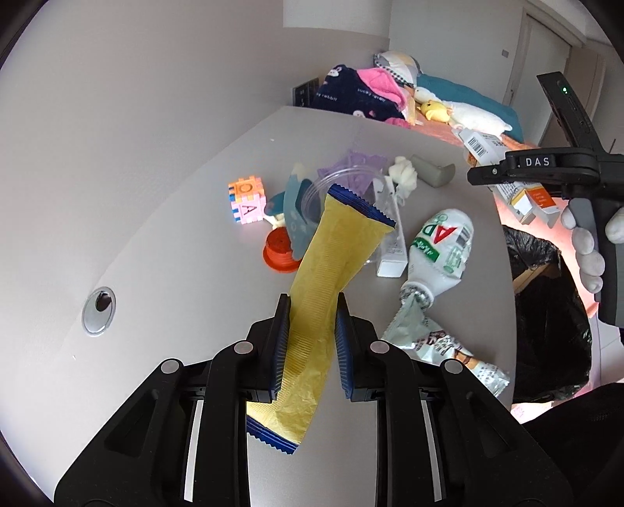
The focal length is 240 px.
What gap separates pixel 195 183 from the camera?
0.337 metres

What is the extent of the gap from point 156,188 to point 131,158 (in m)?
0.062

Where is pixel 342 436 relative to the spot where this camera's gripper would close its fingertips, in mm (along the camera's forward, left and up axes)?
(18, -23, -116)

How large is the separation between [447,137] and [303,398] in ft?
4.778

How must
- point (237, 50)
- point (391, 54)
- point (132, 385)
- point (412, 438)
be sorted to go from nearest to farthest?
point (412, 438) → point (132, 385) → point (237, 50) → point (391, 54)

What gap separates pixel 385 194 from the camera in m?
0.289

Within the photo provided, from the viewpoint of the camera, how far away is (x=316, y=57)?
0.558m

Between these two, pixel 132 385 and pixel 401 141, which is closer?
pixel 132 385

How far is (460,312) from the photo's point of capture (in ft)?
0.711

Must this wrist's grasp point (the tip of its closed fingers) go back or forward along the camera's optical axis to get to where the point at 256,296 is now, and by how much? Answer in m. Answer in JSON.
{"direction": "forward", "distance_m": 0.097}

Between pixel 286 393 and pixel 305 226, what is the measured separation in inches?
6.33

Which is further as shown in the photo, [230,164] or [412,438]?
[230,164]

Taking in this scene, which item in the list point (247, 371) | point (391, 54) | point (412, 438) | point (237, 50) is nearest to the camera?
point (412, 438)

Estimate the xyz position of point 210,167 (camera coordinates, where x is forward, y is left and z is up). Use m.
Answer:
(0.364, 0.174, 0.136)

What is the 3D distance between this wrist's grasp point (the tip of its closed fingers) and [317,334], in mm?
25

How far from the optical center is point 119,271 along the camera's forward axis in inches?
9.22

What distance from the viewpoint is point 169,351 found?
185 millimetres

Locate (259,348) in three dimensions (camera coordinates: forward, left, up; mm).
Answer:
(80, 20, -36)

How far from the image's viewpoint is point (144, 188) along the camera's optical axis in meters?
0.252

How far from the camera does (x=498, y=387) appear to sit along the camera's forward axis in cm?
14.6

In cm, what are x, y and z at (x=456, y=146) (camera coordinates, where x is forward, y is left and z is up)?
(45.7, -33.6, 24.0)

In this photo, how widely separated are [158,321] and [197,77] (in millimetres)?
325

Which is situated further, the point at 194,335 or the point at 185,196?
the point at 185,196

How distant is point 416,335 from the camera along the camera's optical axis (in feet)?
0.634

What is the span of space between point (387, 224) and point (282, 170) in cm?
25.9

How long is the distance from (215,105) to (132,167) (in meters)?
0.173

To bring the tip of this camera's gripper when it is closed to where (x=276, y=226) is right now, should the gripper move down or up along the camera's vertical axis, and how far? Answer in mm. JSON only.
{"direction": "up", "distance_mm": 62}
